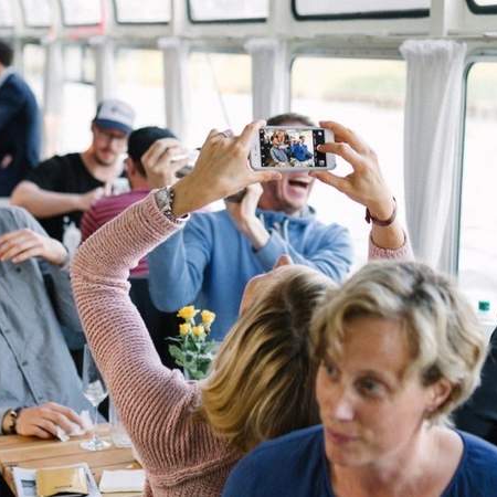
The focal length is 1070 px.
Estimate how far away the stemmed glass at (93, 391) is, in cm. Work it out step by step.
Edge pixels: (86, 344), (86, 449)
True size ≈ 25.8 cm
Size in the image = 449 - 344 = 105 px
Distance = focal length · true size / size in the image = 1070 · 25.8 / 105 = 262.9 cm
